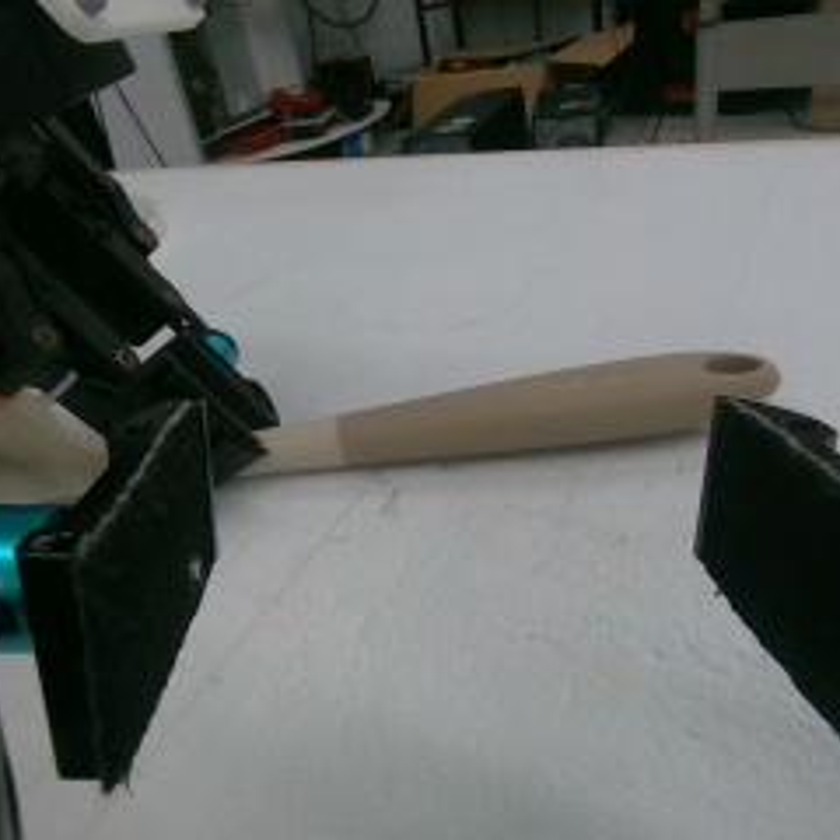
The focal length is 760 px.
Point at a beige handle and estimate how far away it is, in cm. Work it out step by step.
Pixel: (617, 400)
Endpoints: (271, 447), (777, 380)
Size in pixels = √((777 - 271)² + (447 - 380)²) = 510 px
Actual size ≈ 13.8 cm
Depth = focal length · actual size / size in pixels = 760 · 13.8 / 510 = 20.6 cm
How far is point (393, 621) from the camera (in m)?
0.17
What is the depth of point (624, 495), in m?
0.19
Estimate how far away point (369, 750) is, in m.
0.15
